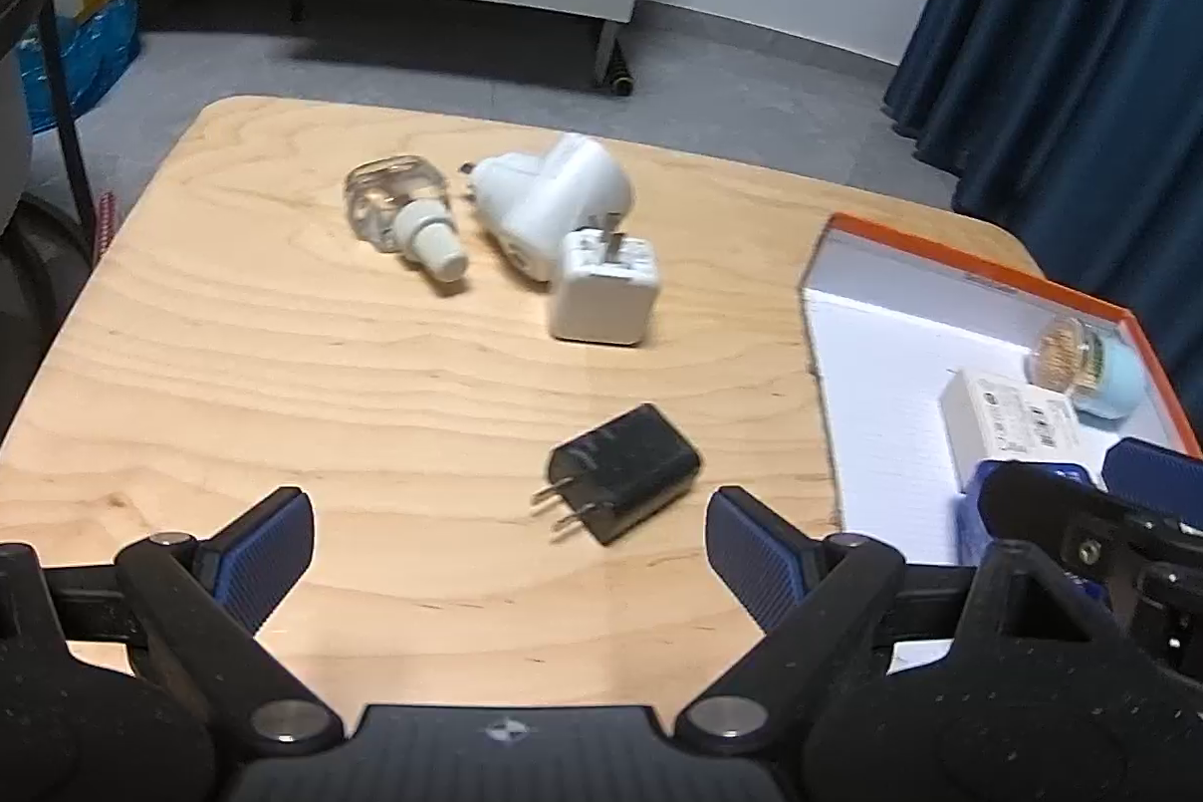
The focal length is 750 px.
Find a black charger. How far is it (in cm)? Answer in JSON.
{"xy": [622, 471], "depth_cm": 23.7}
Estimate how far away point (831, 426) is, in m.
0.290
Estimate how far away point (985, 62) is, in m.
1.139
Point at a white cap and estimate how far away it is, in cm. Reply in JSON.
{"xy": [400, 217], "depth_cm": 30.9}
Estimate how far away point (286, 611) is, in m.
0.203
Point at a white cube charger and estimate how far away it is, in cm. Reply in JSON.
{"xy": [602, 302], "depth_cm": 28.9}
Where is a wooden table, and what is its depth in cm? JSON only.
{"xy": [276, 367], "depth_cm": 27.0}
